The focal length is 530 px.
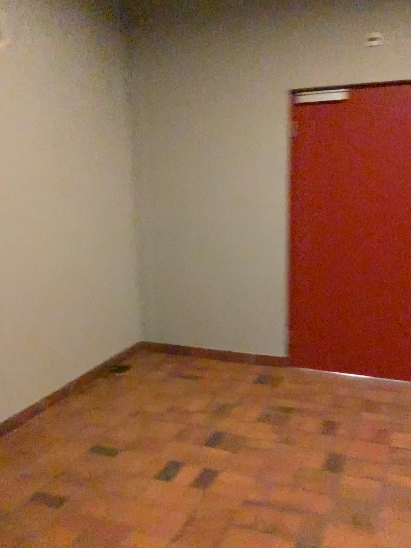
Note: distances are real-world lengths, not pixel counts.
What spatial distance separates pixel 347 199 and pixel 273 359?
144 centimetres

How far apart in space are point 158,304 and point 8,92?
218cm

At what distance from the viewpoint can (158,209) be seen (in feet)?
15.0

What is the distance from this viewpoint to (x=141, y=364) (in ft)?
14.5

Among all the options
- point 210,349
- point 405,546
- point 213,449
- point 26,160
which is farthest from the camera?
point 210,349

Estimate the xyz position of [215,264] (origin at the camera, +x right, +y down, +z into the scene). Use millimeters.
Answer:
(87, -78, 4483)

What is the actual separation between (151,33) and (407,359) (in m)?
3.24

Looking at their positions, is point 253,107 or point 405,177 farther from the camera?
point 253,107

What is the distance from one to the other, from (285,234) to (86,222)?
155 cm

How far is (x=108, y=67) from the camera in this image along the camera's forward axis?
4.20m

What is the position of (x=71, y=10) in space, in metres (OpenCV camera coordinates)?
(-0.91, -1.78, 3.61)

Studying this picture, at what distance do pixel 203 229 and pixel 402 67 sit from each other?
1.90 m

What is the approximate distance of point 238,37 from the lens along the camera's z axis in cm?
406

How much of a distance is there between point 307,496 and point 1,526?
57.8 inches

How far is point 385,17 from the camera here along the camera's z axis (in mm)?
3667

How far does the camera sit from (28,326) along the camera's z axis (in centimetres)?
349

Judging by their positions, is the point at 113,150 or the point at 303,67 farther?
the point at 113,150

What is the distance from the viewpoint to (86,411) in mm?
3586

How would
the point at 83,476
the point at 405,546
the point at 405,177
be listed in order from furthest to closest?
the point at 405,177
the point at 83,476
the point at 405,546

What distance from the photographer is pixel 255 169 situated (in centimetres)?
420

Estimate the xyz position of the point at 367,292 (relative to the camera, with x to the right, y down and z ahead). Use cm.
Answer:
(125, 14, 409)

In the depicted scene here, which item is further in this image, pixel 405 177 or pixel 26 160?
pixel 405 177

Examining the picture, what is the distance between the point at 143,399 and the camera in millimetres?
3793
